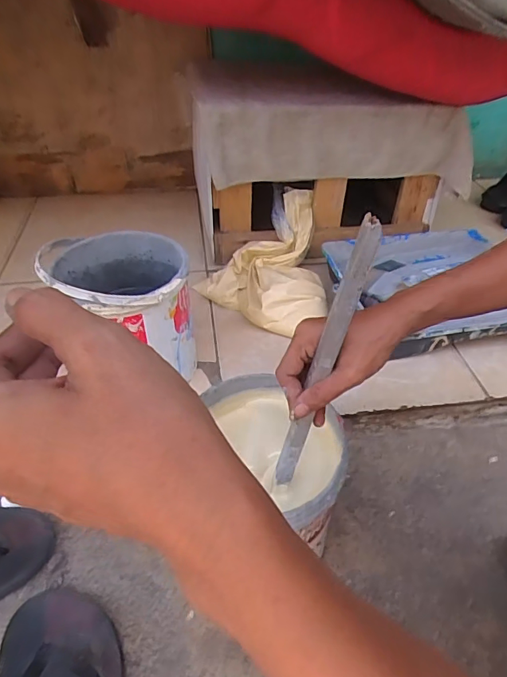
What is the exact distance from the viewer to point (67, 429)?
14.1cm

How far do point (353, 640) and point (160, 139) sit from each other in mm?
1144

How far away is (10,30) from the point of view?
2.773 ft

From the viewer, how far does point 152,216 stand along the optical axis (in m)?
1.005

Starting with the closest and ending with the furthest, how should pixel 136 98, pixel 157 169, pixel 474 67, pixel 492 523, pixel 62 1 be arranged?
pixel 492 523 → pixel 474 67 → pixel 62 1 → pixel 136 98 → pixel 157 169

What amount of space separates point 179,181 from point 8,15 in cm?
43.8

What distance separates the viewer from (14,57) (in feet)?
2.895

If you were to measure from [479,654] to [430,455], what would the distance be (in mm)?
254

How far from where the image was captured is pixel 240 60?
0.828 meters

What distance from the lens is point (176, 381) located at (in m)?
0.150

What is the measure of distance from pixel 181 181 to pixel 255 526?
43.22 inches

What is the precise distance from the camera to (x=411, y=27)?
23.27 inches

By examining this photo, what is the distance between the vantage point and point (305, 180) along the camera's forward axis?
0.825 meters

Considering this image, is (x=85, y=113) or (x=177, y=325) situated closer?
(x=177, y=325)

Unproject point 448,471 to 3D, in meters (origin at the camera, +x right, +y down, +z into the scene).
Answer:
(0.280, 0.190, 0.646)

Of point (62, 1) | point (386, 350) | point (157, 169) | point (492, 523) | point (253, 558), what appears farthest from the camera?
point (157, 169)

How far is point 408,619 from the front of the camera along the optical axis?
19.47 inches

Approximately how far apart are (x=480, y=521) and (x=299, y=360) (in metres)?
0.401

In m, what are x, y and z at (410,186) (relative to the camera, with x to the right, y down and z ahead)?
(0.311, -0.302, 0.890)

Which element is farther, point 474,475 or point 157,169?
point 157,169

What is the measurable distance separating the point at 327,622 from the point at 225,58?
3.014 feet

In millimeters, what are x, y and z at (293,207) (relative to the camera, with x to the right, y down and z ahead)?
(76, -250, 864)

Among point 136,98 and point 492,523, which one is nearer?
point 492,523
